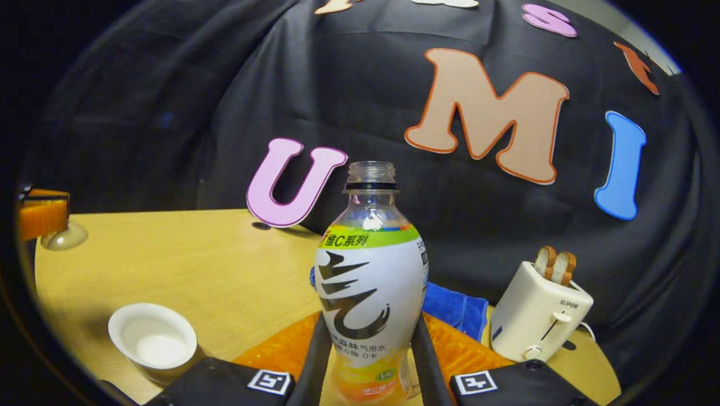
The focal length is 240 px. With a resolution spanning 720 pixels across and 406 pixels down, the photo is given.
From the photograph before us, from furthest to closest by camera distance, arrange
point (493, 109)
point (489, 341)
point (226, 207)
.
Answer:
point (226, 207) → point (493, 109) → point (489, 341)

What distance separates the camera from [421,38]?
0.503 metres

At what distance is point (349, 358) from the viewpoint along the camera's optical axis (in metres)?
0.107

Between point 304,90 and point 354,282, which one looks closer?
point 354,282

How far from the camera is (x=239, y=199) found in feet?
2.424

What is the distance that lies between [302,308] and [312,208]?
0.401 metres

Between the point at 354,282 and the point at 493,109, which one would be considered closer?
the point at 354,282

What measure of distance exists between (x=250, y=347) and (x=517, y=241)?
0.571m

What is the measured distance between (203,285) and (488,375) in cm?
35.8

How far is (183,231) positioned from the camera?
1.396ft

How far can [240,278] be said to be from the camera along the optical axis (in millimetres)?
332

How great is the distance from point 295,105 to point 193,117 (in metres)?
0.439

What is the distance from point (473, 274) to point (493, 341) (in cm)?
24.6

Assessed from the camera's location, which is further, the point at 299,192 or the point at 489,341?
the point at 299,192

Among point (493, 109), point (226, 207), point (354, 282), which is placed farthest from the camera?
point (226, 207)

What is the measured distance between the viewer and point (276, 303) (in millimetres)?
294

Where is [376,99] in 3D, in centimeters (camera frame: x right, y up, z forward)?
(3.9, 30.9, 56.9)

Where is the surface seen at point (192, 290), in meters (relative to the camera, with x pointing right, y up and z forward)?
(-0.239, -0.133, 0.248)

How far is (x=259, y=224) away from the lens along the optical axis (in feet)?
2.036

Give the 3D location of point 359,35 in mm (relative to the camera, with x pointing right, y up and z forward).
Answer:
(-15, 603, 575)

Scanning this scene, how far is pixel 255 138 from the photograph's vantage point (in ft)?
2.300

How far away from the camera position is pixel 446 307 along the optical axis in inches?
14.66

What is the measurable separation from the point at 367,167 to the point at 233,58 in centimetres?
102.3
